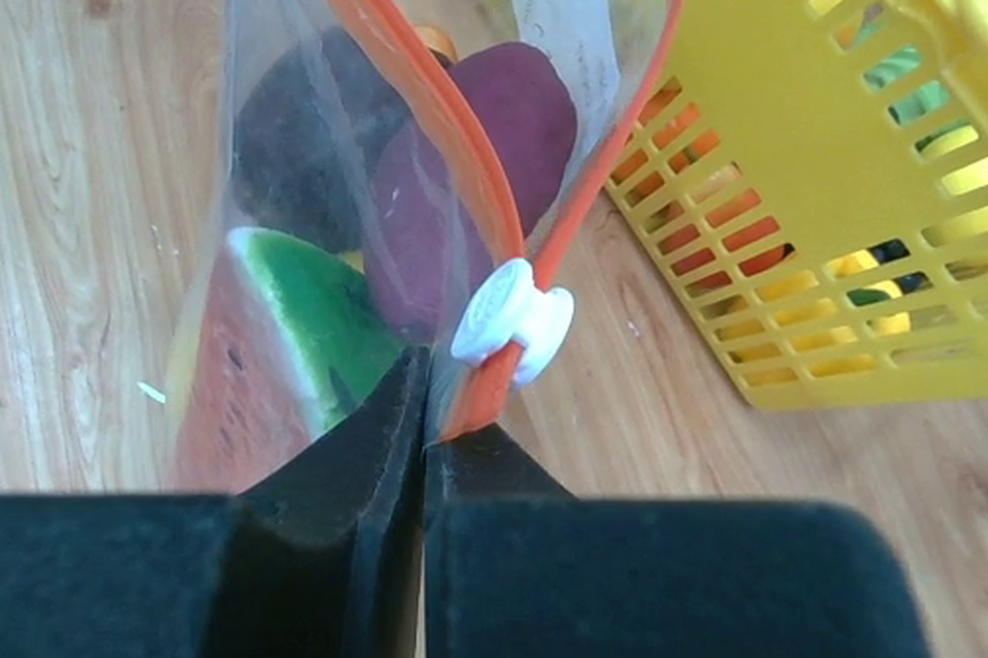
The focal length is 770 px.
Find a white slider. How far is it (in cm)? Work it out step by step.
Location: (505, 311)
Endpoints: (472, 300), (560, 344)
Apparent size = sqrt((560 - 472)^2 + (344 - 300)^2) = 98 px
True size ≈ 1.4 cm
Depth = focal length * true size / apparent size = 770 * 1.4 / 98 = 11.0 cm
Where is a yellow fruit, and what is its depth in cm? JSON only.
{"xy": [983, 173], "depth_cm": 26.7}
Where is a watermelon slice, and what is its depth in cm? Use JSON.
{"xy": [297, 346], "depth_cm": 17.3}
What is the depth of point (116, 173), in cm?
36.4
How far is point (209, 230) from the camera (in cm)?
36.9
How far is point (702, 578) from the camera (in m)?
0.031
